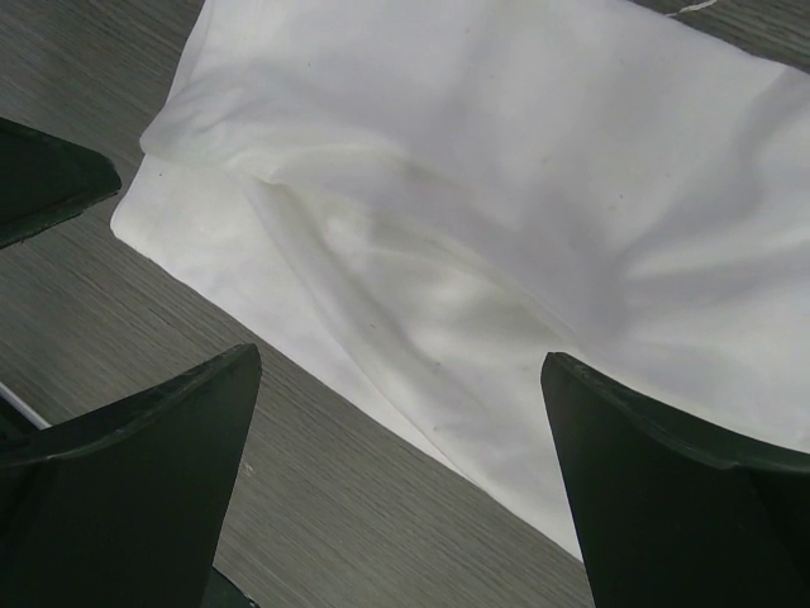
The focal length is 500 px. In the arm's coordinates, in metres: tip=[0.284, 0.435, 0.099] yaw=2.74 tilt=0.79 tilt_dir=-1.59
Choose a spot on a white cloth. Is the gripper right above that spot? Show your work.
White cloth: pixel (432, 193)
Where the gripper would land: (459, 321)
Offset right in the picture ≈ -0.011 m
Offset up in the picture ≈ 0.054 m
Picture right, in the arm's axes = (cos(yaw), sin(yaw)) = (cos(2.74), sin(2.74)) = (-0.920, 0.391)
Picture up, in the arm's axes = (-sin(yaw), cos(yaw)) = (-0.391, -0.920)
Move = offset right × picture right + offset up × picture up = -0.011 × (-0.920, 0.391) + 0.054 × (-0.391, -0.920) = (-0.011, -0.054) m
Target = tip + move = (0.284, 0.435) + (-0.011, -0.054) = (0.273, 0.381) m
Distance to move = √((-0.011)² + (-0.054)²) = 0.055 m
Lined up (within 0.02 m)? 0.055 ≥ 0.02, so no
